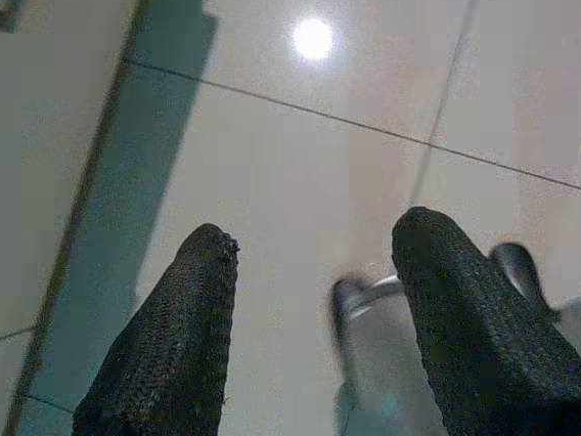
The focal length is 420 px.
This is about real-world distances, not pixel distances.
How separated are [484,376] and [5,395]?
0.704m

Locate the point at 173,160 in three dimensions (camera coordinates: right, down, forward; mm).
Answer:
(-186, -92, 659)

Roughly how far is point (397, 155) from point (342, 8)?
9.73 inches

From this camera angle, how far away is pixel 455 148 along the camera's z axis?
64.5 cm

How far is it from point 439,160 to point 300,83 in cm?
24.7

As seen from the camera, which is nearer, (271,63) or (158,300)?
(158,300)

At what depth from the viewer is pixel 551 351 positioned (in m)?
0.061

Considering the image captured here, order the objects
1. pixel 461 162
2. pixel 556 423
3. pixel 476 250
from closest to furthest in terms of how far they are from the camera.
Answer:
pixel 556 423, pixel 476 250, pixel 461 162

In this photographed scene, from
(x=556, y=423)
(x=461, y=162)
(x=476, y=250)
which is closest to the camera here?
(x=556, y=423)

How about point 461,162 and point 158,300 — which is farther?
point 461,162

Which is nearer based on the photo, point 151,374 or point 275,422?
point 151,374

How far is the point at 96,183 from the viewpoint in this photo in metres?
0.663

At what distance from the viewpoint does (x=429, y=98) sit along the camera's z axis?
0.647m

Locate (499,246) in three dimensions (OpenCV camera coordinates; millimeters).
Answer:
(319, 43, 637)

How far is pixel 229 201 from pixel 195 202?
0.176 ft

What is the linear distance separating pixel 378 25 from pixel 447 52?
115mm

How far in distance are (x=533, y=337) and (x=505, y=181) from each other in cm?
65.5

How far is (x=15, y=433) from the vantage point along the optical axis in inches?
26.28

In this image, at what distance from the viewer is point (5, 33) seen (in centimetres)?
37.0

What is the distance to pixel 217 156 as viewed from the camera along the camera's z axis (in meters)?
0.657

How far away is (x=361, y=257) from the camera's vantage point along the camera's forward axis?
647 mm

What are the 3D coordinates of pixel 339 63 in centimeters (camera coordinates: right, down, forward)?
(7.6, -24.2, 65.1)

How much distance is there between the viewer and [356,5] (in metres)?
0.652
